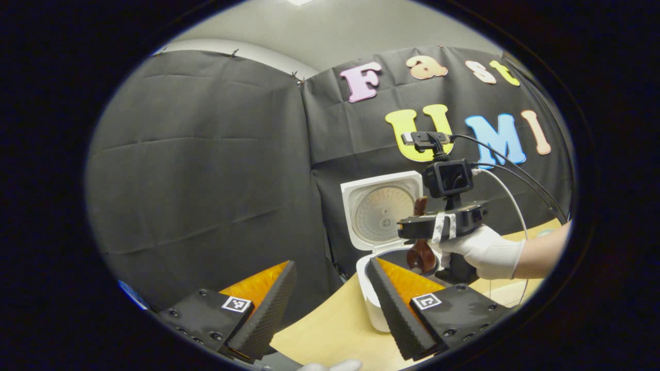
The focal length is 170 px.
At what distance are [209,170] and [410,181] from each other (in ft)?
2.577

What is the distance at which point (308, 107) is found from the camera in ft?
3.506

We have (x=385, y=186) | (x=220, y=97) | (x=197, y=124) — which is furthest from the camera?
(x=220, y=97)

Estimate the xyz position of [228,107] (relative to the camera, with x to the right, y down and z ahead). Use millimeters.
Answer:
(-539, -484, 650)

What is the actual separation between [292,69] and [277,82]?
4.606ft

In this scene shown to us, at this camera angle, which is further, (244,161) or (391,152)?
(391,152)

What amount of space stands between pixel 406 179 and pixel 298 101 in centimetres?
103.9

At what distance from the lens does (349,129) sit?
938 millimetres

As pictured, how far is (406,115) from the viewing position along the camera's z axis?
2.475 feet

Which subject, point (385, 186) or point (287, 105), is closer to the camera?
point (385, 186)

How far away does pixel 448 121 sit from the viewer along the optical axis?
637 millimetres

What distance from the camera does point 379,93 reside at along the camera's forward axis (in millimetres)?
824

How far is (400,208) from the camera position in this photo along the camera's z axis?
49.4cm

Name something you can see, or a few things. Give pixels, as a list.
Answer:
- wooden table (330,330)
- white rice cooker (373,296)
- dark wooden spoon (421,254)

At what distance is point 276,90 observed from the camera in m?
0.907

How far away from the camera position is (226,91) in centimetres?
63.3

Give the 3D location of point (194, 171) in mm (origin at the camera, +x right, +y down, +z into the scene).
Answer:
(-576, -82, 519)

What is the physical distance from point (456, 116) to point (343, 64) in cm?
91.9
